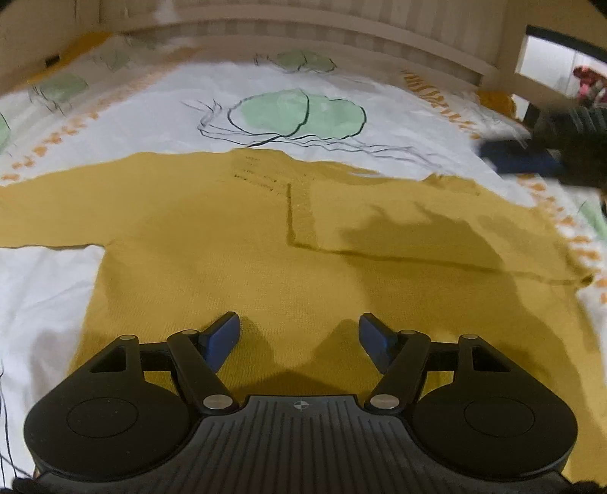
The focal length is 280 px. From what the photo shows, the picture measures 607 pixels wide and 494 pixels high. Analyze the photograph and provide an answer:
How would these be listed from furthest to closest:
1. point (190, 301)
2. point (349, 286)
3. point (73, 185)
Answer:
point (73, 185)
point (349, 286)
point (190, 301)

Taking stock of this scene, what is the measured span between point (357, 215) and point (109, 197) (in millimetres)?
218

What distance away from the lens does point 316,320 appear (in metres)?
0.151

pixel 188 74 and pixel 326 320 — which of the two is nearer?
pixel 326 320

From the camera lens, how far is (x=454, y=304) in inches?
6.54

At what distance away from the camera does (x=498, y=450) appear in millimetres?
36

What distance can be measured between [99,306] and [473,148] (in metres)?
0.583

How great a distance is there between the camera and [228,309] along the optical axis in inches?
5.85

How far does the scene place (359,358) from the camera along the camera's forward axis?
13.6 cm

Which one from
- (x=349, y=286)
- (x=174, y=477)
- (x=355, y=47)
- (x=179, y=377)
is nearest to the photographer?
(x=174, y=477)

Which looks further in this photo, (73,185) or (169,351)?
(73,185)

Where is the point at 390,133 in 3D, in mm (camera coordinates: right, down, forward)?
(140, -186, 393)

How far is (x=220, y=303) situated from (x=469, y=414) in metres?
0.132

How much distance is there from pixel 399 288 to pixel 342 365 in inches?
2.61

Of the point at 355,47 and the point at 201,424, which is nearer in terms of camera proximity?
the point at 201,424

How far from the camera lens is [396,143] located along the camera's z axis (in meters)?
0.364

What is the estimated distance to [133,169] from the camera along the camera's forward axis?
24.2 cm

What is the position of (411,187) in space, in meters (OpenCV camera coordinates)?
(0.109, -0.066, 0.256)

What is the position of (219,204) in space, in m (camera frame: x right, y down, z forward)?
(-0.065, -0.039, 0.217)

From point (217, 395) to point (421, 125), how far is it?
54.6 centimetres

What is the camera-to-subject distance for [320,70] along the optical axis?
28.78 inches

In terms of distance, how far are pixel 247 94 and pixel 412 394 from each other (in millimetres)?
574

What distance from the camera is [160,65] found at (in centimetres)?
64.7
